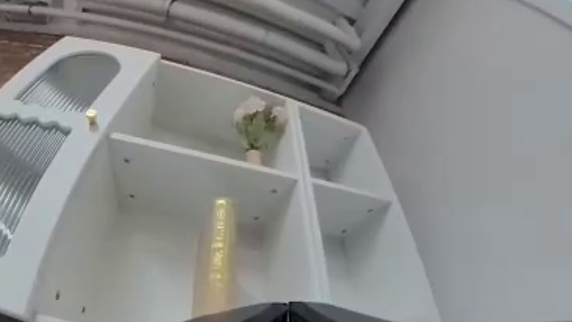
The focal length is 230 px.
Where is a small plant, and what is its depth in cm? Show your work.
Location: (260, 121)
Edges: (260, 99), (260, 150)
Apparent size = 150 − 99 = 51 px
Actual size ≈ 15.1 cm
Distance = focal length × actual size ÷ apparent size = 230 × 15.1 ÷ 51 = 68.1 cm
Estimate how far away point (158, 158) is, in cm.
45.2
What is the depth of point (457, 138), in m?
0.82
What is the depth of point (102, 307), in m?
0.41
